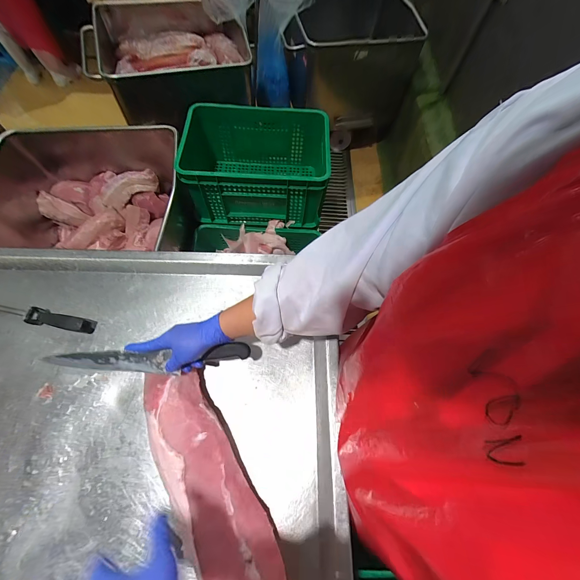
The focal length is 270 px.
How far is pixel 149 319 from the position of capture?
0.597 meters

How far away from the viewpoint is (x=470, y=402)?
19.8 centimetres

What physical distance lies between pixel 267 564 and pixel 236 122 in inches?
50.84

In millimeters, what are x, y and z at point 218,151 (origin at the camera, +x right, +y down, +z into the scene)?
(-317, -612, 1195)

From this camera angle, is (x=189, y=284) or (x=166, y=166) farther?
(x=166, y=166)

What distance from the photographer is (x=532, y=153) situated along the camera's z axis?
0.596 feet

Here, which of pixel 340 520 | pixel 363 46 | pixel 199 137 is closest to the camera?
pixel 340 520

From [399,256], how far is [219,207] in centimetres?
90.7

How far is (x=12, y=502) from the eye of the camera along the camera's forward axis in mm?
476

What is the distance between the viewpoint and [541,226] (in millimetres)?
164

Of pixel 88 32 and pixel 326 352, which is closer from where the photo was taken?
pixel 326 352

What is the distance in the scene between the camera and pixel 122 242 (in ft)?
4.019

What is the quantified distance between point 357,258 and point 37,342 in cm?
67.8

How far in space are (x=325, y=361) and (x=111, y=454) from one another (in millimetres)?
442

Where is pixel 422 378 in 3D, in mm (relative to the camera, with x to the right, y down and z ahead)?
(117, 78, 239)

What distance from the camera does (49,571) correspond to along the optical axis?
1.462 feet

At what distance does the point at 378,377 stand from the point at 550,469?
150mm

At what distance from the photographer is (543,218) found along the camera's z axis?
164 mm

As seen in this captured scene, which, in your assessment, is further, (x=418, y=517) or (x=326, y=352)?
(x=326, y=352)

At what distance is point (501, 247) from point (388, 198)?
170mm

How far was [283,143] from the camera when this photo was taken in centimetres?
119.1

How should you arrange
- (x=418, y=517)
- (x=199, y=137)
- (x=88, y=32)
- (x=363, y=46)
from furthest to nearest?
(x=363, y=46), (x=88, y=32), (x=199, y=137), (x=418, y=517)

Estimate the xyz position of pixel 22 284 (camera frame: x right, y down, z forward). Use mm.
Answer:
(-601, -12, 606)
